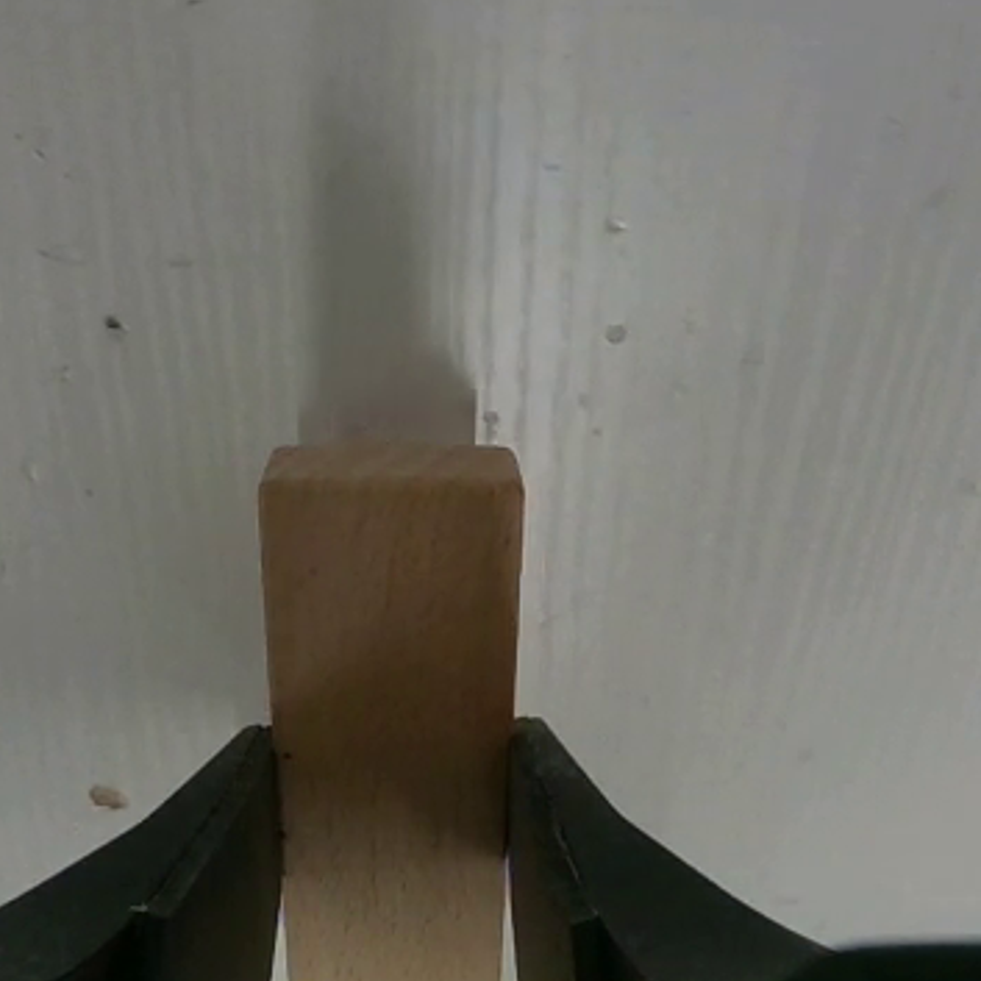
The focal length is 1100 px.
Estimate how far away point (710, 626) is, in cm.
16.6
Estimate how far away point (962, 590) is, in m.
0.17
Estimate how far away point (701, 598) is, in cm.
16.3
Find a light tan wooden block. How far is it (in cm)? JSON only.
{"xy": [390, 543], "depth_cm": 12.2}
